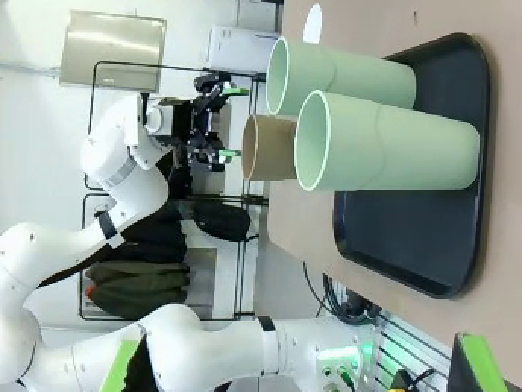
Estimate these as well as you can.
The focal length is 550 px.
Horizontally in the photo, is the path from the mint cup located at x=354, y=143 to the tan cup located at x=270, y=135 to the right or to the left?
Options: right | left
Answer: left
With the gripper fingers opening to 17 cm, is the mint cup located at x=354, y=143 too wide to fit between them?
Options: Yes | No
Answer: No
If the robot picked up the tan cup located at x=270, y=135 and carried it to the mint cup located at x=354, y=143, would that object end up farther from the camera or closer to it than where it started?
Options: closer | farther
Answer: closer
